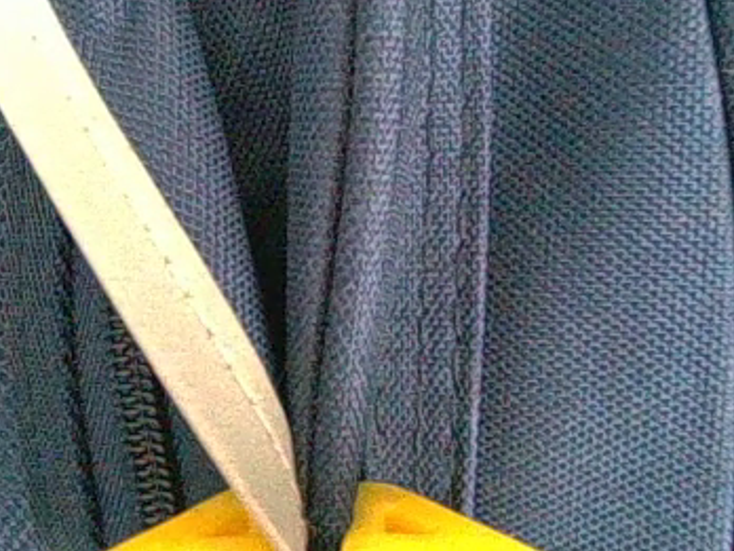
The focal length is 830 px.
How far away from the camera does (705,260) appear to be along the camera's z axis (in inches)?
3.80

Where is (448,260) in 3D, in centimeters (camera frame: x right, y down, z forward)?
(0.9, -0.2, 9.3)

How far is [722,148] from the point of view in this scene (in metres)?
0.096

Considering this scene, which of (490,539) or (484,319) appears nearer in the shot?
(490,539)

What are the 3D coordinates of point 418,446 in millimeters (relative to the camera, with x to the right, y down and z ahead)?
(6, 19, 94)

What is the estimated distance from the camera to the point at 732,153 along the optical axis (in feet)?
0.321

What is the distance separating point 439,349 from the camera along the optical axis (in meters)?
0.093

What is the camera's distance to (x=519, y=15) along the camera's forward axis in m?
0.100

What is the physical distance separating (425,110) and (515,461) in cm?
4.2

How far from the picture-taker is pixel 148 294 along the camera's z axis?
0.074 meters

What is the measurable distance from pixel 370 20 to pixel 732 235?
4.9 cm

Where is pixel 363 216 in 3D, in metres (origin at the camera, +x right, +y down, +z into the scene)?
(0.000, -0.006, 0.082)

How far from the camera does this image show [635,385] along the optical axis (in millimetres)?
97

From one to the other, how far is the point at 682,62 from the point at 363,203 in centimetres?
4.2

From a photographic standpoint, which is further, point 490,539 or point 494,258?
point 494,258

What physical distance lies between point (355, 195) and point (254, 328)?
1.7cm

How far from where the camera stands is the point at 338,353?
0.083 metres

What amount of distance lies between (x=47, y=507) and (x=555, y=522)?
6.1 cm

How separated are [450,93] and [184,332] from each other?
40 mm

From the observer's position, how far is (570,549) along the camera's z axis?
9.9 centimetres
